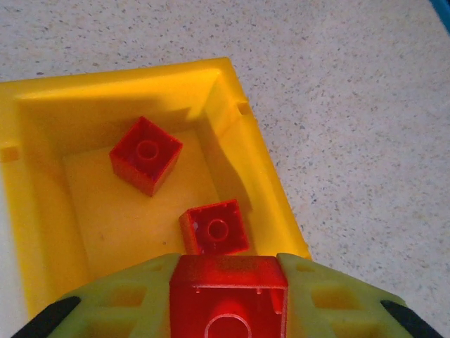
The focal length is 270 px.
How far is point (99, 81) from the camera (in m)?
0.13
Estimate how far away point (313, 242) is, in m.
0.23
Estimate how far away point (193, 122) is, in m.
0.21
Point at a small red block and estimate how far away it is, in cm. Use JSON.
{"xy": [144, 156], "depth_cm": 16.8}
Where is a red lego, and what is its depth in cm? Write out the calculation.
Location: (223, 296)
Opposite edges: (169, 296), (286, 296)
Size in the image = 286 - 169 = 117 px
Actual size ~ 2.8 cm
Distance from the camera = focal length * actual size / size in the image = 270 * 2.8 / 117 = 6.5 cm
